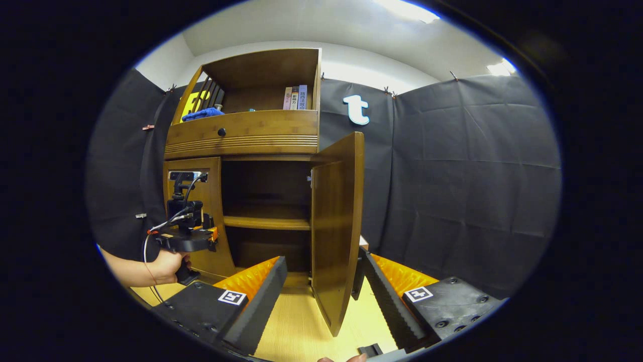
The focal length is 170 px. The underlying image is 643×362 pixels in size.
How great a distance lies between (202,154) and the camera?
376mm

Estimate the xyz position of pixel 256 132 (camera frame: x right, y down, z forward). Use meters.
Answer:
(-0.184, -0.164, 0.401)

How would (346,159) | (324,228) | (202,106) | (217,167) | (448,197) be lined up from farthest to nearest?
(448,197) > (202,106) > (217,167) > (324,228) > (346,159)

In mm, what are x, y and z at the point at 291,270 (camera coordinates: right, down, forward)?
(-130, 405, 573)

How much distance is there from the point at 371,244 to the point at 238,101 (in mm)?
1422

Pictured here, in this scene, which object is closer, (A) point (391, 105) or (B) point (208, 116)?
(B) point (208, 116)

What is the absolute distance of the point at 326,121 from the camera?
978mm

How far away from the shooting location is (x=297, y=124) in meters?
0.417

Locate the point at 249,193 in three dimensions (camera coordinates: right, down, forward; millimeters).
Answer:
(-379, 53, 775)

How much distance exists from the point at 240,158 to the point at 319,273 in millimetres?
407

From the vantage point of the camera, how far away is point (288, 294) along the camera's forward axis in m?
0.505

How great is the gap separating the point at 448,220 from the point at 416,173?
404 millimetres

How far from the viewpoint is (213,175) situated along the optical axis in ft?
1.286

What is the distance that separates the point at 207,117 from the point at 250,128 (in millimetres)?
178

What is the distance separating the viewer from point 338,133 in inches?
39.32

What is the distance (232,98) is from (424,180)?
50.21 inches

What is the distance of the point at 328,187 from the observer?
255mm

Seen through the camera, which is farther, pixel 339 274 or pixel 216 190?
pixel 216 190

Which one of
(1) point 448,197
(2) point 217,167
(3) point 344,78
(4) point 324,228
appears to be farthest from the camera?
(3) point 344,78

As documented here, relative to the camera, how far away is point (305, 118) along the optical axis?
41.9 cm

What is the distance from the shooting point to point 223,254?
41.4 cm

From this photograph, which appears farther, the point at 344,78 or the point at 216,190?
the point at 344,78

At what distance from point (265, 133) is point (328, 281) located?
432 mm
